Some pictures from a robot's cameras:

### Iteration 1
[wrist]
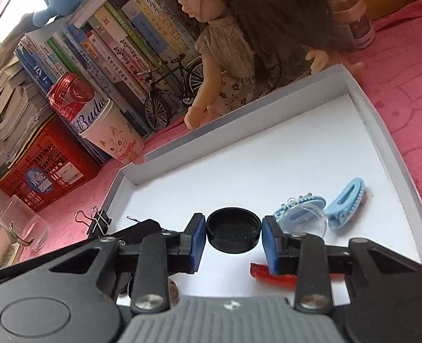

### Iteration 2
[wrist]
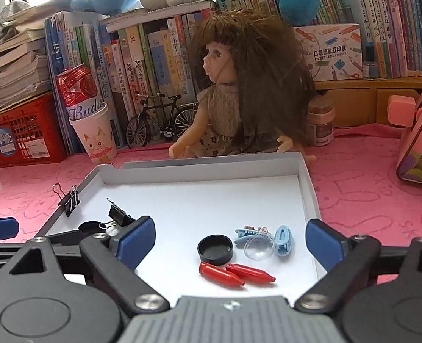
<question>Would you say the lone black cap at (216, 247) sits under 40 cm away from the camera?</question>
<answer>Yes</answer>
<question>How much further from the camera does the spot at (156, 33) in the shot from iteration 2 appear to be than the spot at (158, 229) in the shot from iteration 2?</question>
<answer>15.9 cm, approximately.</answer>
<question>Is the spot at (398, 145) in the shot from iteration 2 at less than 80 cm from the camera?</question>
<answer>Yes</answer>
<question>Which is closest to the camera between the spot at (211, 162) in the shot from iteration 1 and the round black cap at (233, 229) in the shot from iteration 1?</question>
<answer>Going with the round black cap at (233, 229) in the shot from iteration 1.</answer>
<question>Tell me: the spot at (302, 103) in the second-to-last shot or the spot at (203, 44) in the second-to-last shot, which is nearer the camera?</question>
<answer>The spot at (302, 103) in the second-to-last shot is closest.</answer>
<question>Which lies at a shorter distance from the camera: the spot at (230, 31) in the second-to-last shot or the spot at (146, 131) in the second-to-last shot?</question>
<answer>It's the spot at (230, 31) in the second-to-last shot.</answer>
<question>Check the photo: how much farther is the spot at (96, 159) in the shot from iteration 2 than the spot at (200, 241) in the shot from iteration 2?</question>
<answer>22.8 cm, approximately.</answer>
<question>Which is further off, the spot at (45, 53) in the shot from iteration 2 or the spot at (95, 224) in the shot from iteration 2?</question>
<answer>The spot at (45, 53) in the shot from iteration 2 lies farther out.</answer>
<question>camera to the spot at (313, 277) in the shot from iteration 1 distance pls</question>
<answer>About 6.8 cm from the camera.</answer>
